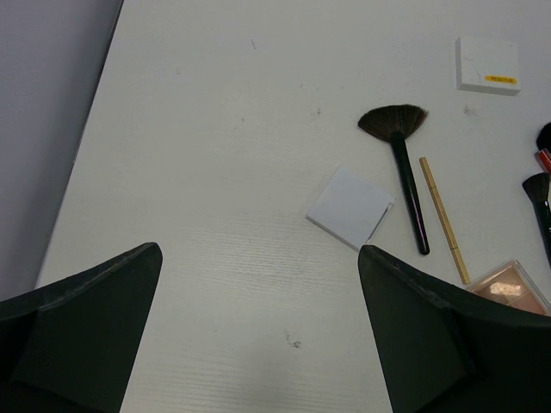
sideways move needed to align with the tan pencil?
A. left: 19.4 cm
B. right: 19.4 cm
B
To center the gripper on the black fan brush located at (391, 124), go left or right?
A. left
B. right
B
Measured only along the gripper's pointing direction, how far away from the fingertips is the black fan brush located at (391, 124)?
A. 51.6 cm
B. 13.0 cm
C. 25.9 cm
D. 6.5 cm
C
